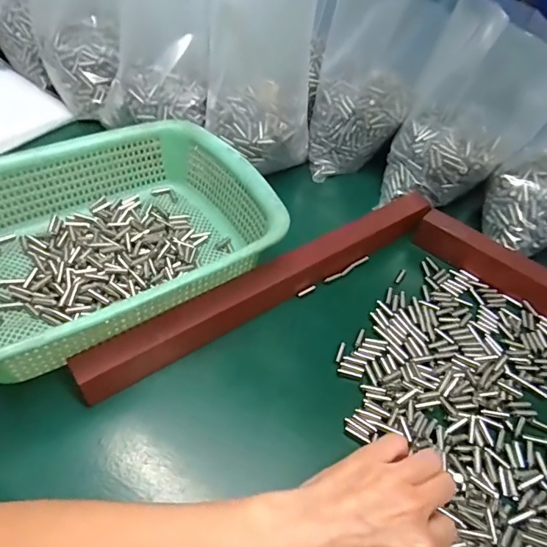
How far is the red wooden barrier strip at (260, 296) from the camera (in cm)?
41.6
